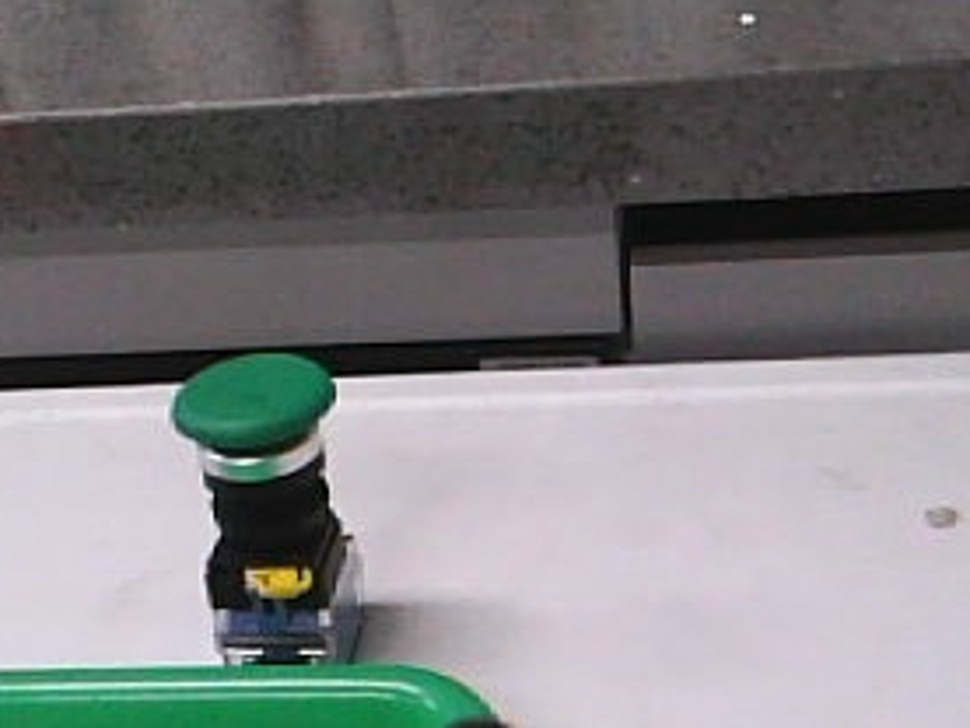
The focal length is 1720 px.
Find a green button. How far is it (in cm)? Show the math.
Pixel: (257, 400)
Edge pixels: (176, 404), (330, 404)
Size in pixels = 330 - 176 = 154 px
Actual size ≈ 3.6 cm
Distance = focal length · actual size / size in pixels = 1720 · 3.6 / 154 = 40.2 cm
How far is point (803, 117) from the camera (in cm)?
49.9
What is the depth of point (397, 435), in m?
0.534
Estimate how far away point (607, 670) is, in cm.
41.8
